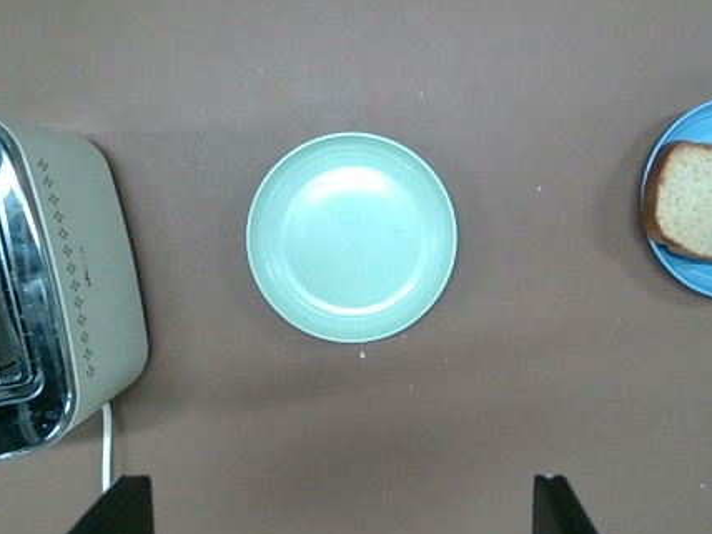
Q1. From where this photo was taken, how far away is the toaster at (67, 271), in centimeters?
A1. Estimated at 47.2 cm.

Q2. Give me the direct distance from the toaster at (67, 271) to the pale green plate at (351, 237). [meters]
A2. That's roughly 0.255 m.

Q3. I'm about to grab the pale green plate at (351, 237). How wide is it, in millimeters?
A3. Somewhere near 198 mm.

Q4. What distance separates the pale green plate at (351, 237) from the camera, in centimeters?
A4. Depth: 62.5 cm.

